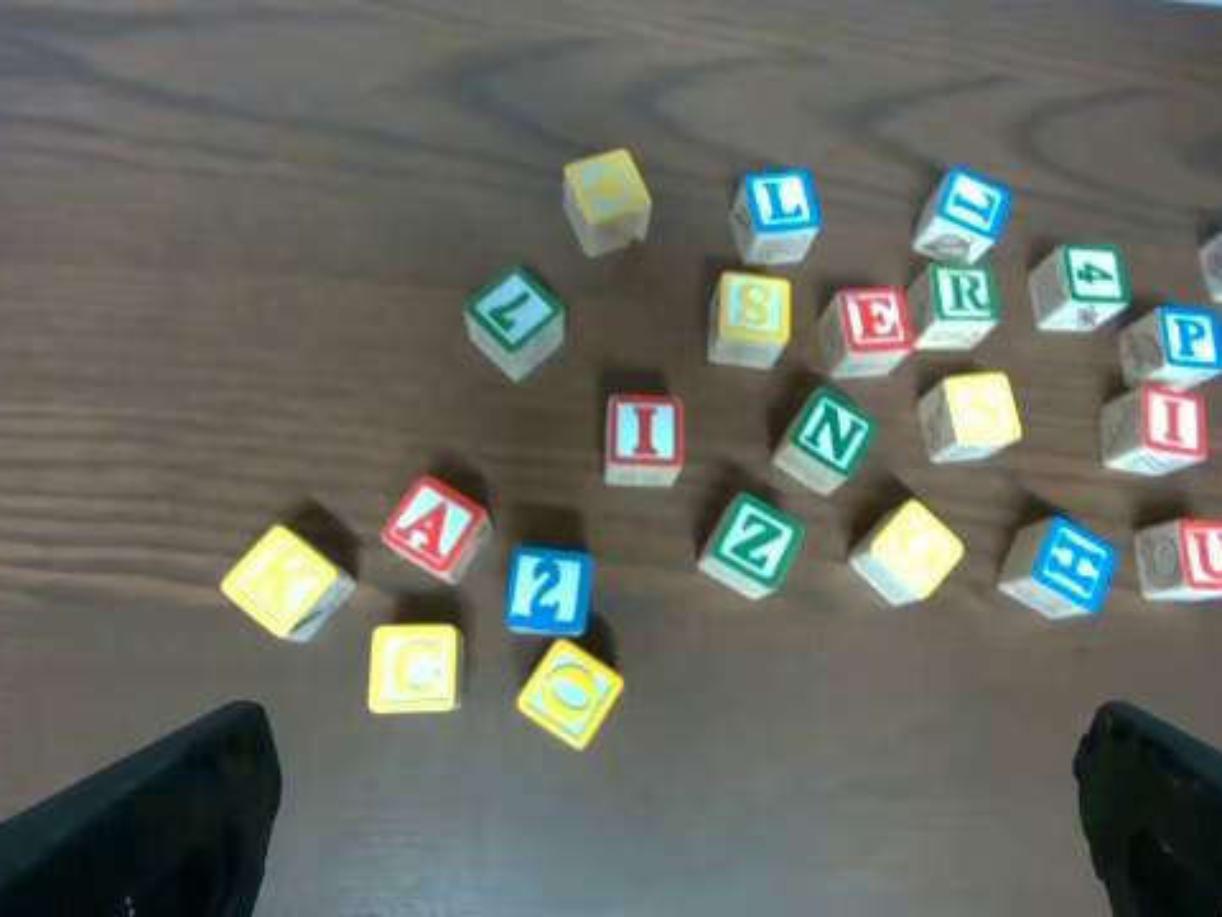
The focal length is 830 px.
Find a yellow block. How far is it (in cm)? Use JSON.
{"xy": [571, 691], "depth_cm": 30.0}
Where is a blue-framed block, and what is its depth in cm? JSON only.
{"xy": [548, 582], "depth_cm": 31.0}
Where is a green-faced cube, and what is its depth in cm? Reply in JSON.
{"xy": [747, 559], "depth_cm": 32.2}
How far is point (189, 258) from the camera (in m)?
0.358
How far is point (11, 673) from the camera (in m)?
0.305
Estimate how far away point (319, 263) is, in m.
0.365
